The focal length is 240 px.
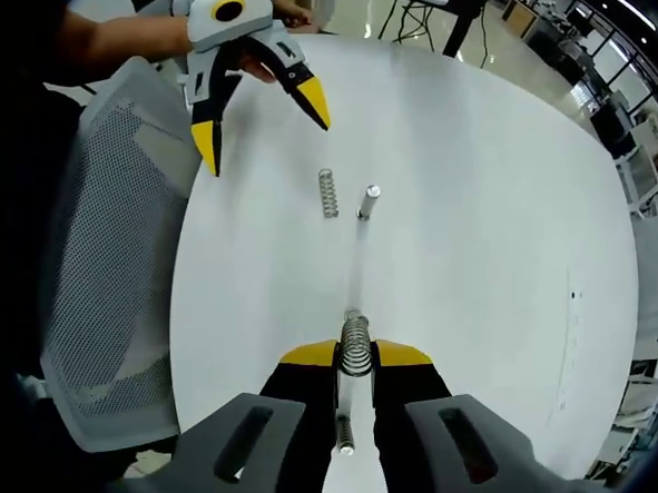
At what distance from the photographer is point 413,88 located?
11.66 inches

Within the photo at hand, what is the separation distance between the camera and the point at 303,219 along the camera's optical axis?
0.243m

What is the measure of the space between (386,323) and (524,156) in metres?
0.358

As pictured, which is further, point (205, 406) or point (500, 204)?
point (500, 204)

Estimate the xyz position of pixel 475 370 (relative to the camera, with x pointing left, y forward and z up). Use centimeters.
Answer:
(-16.4, 20.4, -14.3)

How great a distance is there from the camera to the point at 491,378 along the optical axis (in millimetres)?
200

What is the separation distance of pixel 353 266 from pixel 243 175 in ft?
0.537

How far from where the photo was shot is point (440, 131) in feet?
0.904

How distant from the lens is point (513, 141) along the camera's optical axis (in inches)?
11.02

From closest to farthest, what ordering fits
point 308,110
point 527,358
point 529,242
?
point 308,110, point 527,358, point 529,242

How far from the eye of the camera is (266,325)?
219mm

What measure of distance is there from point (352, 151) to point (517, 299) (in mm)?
279

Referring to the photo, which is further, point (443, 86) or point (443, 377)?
point (443, 86)

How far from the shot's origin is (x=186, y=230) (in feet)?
0.793

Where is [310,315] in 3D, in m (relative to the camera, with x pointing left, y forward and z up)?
(0.019, 0.221, -0.067)

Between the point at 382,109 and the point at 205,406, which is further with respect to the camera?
the point at 382,109

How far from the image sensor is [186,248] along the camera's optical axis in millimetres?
237

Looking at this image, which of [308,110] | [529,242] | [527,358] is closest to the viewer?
[308,110]

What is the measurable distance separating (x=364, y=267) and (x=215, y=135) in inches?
7.29

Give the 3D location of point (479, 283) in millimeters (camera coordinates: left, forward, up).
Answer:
(-170, 228, -43)

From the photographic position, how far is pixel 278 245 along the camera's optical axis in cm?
23.7

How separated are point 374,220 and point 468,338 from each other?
0.555 feet

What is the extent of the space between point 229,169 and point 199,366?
0.229 m
